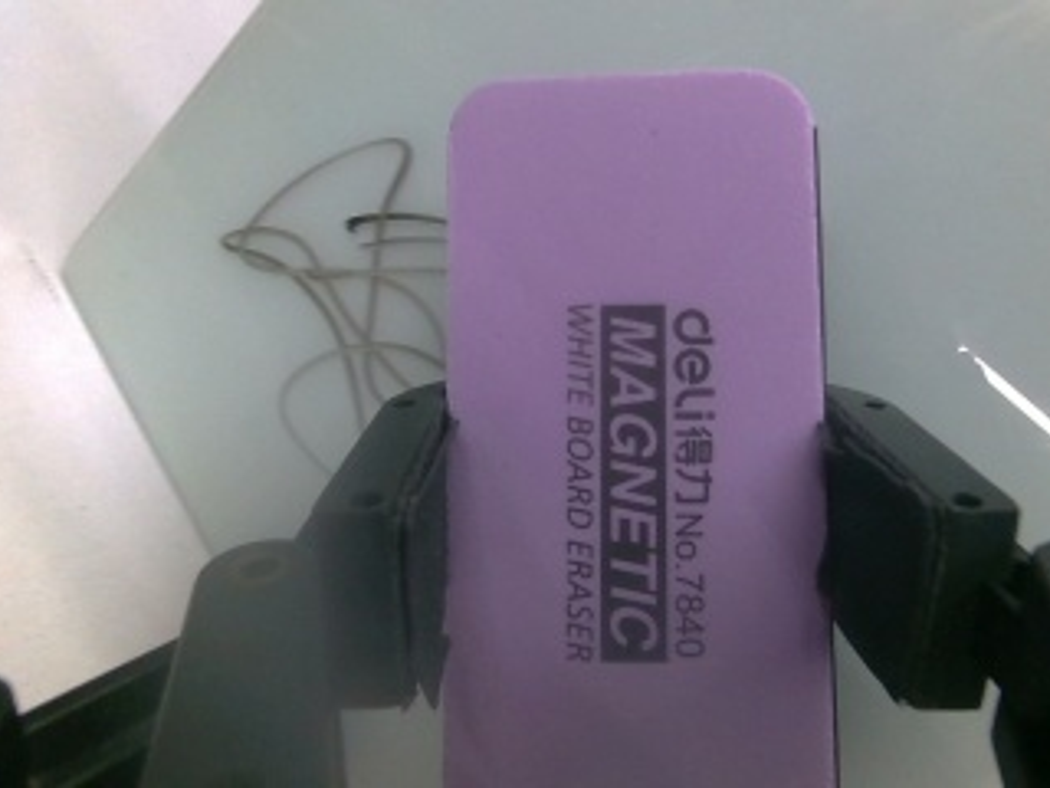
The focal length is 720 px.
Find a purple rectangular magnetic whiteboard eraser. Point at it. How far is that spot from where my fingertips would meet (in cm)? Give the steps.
Where the fingertips would meet: pixel (623, 435), depth ≈ 11.2 cm
Purple rectangular magnetic whiteboard eraser: pixel (641, 674), depth ≈ 7.7 cm
Forward = object depth - fingertip depth = 7.7 - 11.2 = -3.5 cm
Right of the fingertips ≈ -0.1 cm
Down from the fingertips ≈ 2.4 cm
Straight-line distance = sqrt(forward^2 + right^2 + down^2) = sqrt((-3.5)^2 + (-0.1)^2 + 2.4^2) = 4.2 cm
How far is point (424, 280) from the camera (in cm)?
14.5
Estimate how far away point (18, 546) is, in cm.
14.1
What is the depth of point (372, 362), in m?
0.148
